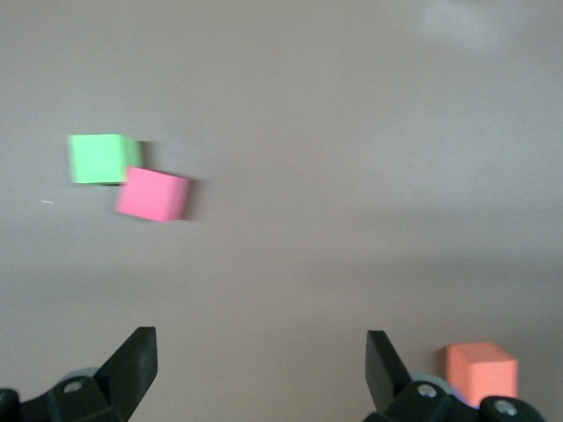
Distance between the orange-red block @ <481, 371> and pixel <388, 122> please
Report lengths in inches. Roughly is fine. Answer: 14 in
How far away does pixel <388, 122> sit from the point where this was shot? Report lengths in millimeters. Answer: Approximately 505 mm.
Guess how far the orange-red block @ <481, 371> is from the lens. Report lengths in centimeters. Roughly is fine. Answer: About 47 cm.
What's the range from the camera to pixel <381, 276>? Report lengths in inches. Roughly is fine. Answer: The camera is 20 in from pixel <381, 276>.
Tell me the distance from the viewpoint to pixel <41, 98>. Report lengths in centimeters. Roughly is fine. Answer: About 49 cm.
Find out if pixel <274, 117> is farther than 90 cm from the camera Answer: Nope
